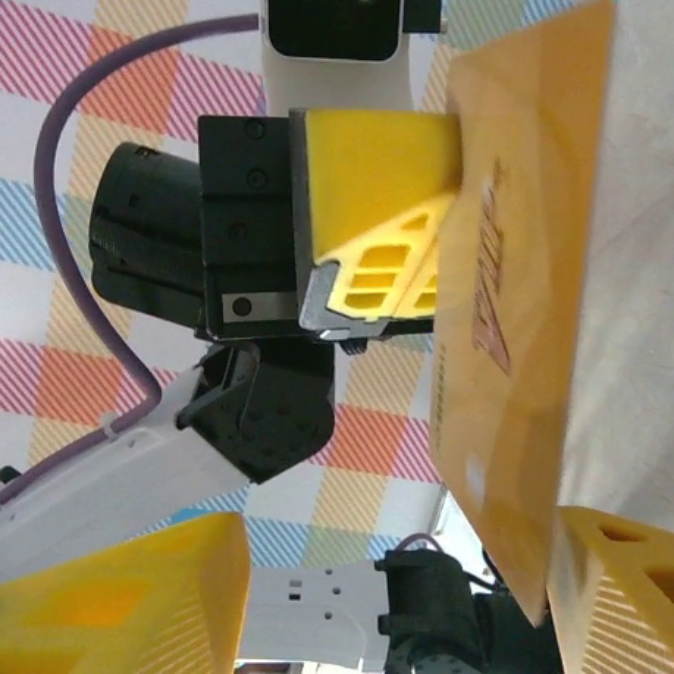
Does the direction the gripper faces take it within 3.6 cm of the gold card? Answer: Nope.
